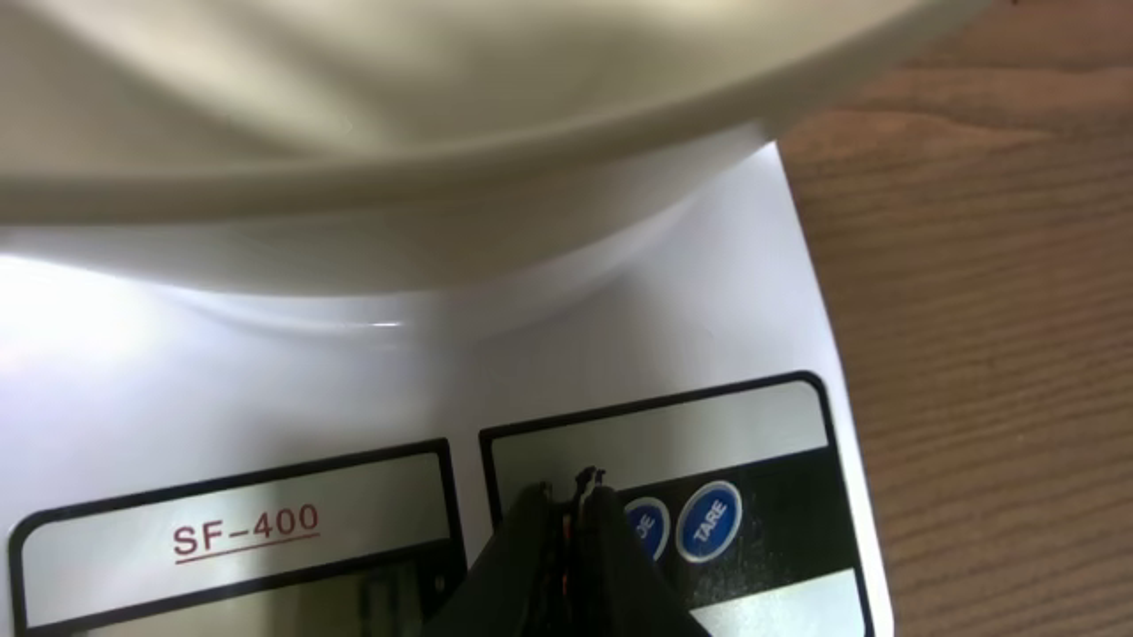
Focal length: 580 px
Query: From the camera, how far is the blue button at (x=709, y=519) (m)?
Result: It's roughly 0.107 meters from the lens.
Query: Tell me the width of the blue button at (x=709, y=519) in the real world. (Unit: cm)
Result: 1.1 centimeters, roughly.
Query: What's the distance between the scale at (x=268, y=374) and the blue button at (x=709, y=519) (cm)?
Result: roughly 8.3 centimeters
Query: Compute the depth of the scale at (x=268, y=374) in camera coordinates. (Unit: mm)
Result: Estimated at 99 millimeters.
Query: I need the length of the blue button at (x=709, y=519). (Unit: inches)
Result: 0.6 inches or so.
